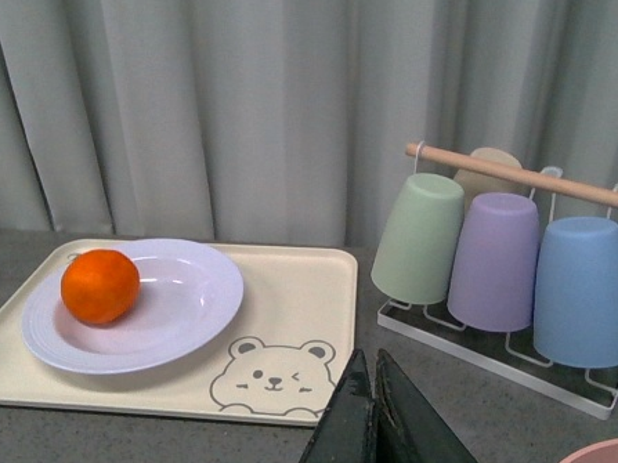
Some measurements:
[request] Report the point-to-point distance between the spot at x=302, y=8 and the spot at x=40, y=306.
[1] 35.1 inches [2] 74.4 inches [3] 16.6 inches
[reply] [3] 16.6 inches
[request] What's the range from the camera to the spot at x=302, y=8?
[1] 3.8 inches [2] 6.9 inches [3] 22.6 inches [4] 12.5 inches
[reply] [3] 22.6 inches
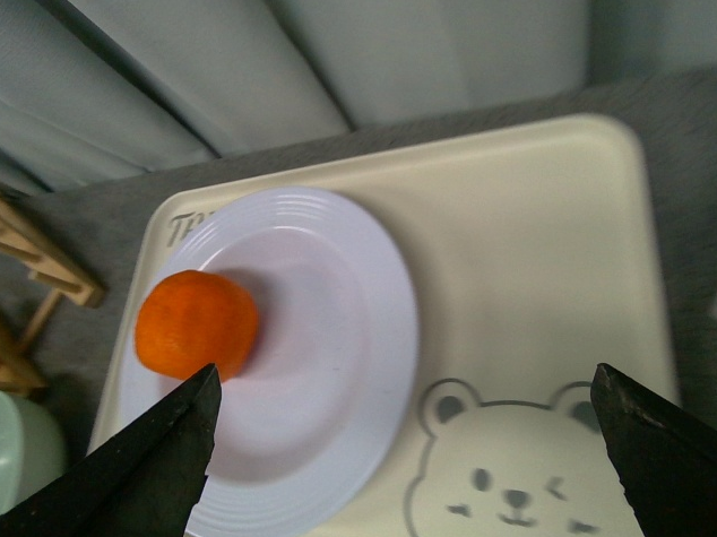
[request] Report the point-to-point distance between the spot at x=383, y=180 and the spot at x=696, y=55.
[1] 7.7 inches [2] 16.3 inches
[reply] [1] 7.7 inches
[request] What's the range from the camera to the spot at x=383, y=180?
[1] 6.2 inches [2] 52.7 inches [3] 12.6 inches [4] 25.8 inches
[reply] [3] 12.6 inches
